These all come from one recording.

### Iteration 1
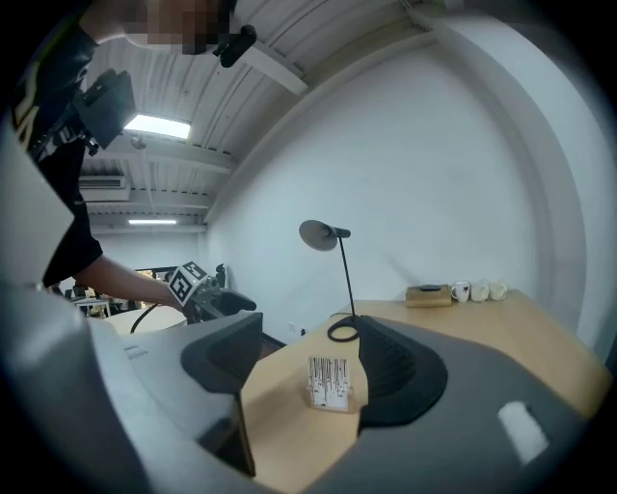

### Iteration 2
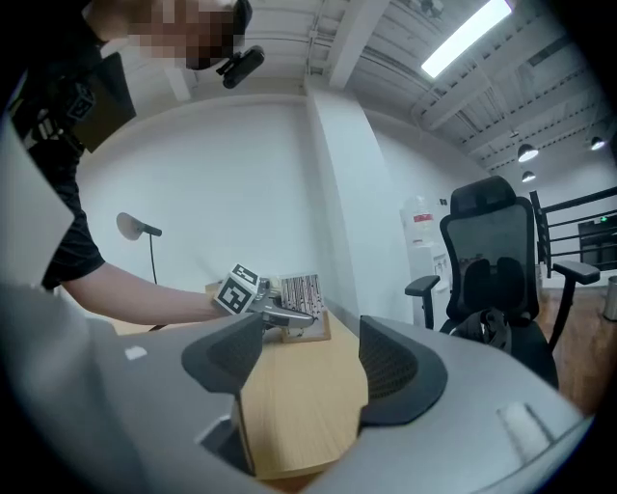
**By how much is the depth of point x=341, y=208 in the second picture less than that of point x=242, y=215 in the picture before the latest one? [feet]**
4 ft

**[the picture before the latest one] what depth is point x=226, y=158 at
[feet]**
about 7 ft

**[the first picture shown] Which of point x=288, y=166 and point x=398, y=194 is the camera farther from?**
point x=288, y=166

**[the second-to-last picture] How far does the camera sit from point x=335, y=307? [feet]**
about 4 ft

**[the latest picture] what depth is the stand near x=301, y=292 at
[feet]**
about 1 ft

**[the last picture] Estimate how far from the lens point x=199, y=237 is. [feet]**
about 3 ft

